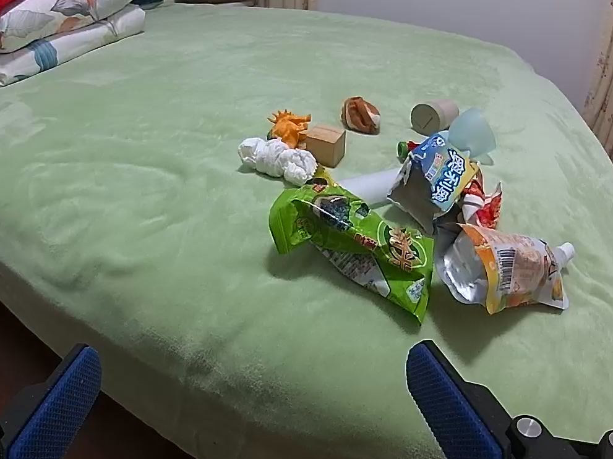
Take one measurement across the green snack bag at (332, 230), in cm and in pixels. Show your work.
Real span ≈ 12.0 cm
Endpoints: (274, 202), (430, 279)
Apparent span = √((430 - 274)² + (279 - 202)²) = 174 px
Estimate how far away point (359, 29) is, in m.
1.214
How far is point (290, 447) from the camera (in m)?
0.246
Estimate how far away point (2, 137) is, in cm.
54.5
